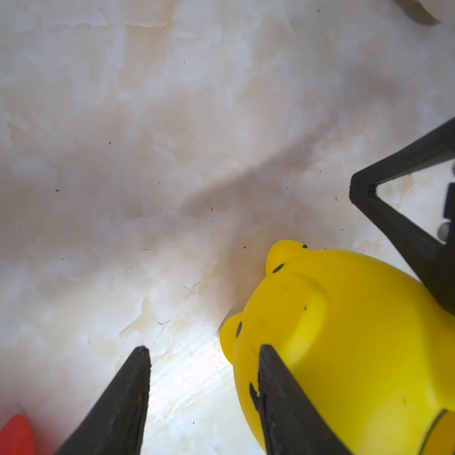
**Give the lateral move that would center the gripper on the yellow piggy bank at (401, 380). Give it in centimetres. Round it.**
right 7

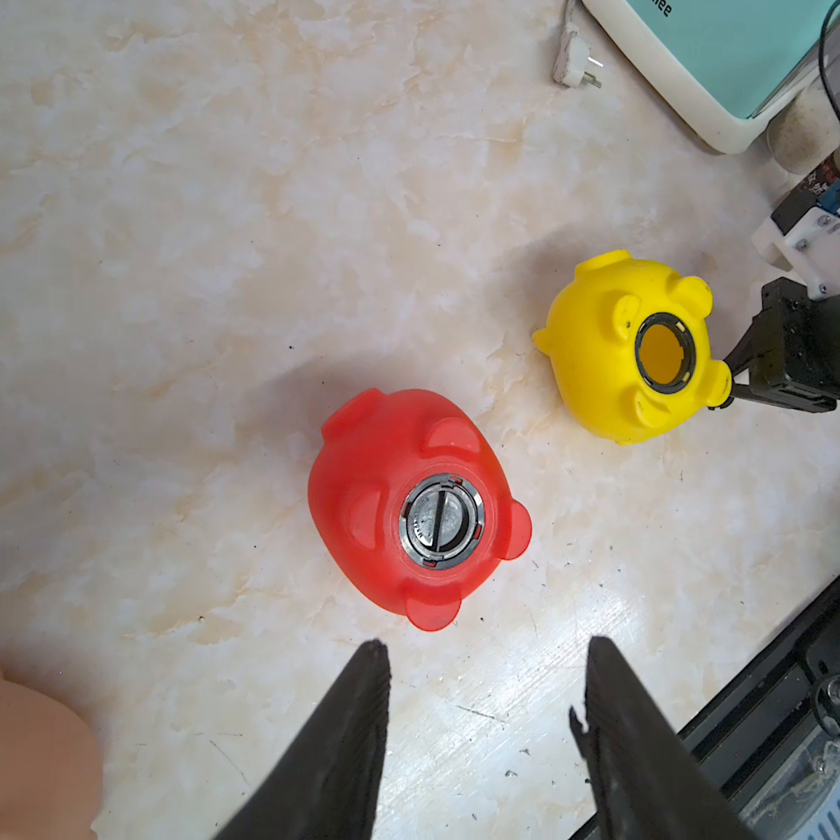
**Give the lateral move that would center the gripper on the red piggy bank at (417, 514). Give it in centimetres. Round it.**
left 3

